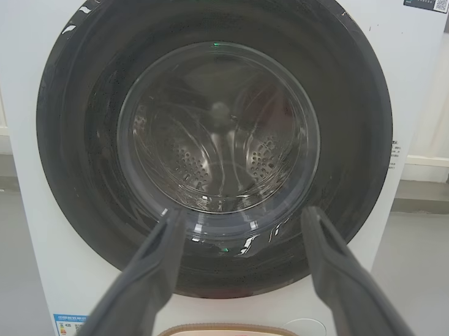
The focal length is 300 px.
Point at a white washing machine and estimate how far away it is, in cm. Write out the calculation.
Position in the image: (214, 75)
Endpoints: (13, 153), (405, 153)
Apparent size = 405 − 13 = 392 px
Actual size ≈ 59.9 cm
Depth = focal length × actual size / apparent size = 300 × 59.9 / 392 = 45.8 cm
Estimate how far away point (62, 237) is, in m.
0.496
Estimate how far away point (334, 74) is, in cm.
38.5
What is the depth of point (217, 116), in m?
0.470
